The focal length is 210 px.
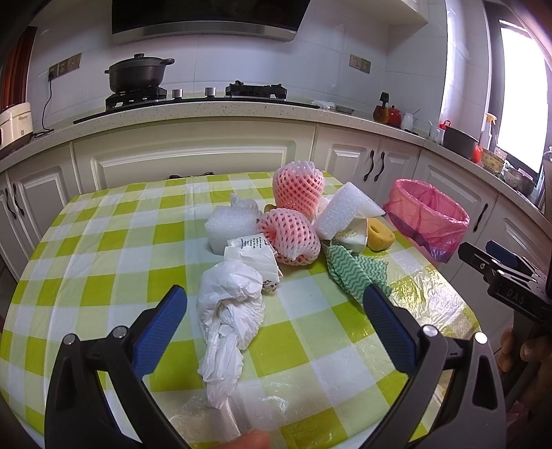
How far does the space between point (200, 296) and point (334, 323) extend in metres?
0.158

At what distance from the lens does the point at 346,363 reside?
0.187 meters

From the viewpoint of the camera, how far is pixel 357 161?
0.720m

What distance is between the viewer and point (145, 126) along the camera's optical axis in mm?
421

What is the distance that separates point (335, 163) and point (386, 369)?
0.646 metres

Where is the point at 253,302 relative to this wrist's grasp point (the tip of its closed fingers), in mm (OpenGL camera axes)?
(-21, -38, -67)

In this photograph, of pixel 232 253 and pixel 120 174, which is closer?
pixel 232 253

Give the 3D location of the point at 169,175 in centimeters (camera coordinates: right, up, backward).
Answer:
(-29.3, 14.3, -53.2)

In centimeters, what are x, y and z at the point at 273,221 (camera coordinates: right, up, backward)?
(-0.2, 0.8, -27.7)

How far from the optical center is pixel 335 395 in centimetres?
15.7

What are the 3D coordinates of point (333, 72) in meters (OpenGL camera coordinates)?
(0.349, 0.917, -0.986)

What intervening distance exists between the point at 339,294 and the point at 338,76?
1.273 meters

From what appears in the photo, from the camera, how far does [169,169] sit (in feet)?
1.707

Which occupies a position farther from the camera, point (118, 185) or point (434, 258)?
point (118, 185)

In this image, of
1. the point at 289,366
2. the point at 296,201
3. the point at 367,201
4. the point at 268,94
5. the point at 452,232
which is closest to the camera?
the point at 289,366

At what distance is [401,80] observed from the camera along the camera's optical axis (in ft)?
3.081

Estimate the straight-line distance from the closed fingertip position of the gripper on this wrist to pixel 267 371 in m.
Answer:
0.118

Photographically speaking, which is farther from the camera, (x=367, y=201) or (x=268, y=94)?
(x=268, y=94)

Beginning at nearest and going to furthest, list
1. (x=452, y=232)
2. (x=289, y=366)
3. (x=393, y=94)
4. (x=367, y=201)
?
1. (x=289, y=366)
2. (x=367, y=201)
3. (x=452, y=232)
4. (x=393, y=94)

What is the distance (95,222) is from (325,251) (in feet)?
1.480

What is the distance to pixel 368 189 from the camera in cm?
81.9

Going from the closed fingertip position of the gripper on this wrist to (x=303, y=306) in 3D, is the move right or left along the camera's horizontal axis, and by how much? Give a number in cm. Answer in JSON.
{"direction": "right", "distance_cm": 3.5}

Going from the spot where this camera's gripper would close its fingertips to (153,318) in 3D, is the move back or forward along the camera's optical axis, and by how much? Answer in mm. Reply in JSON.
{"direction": "back", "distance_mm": 55}

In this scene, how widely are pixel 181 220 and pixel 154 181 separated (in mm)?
258

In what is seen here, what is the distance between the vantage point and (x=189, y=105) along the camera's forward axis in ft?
1.380

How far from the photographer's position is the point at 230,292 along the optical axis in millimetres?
176

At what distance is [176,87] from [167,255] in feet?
3.101
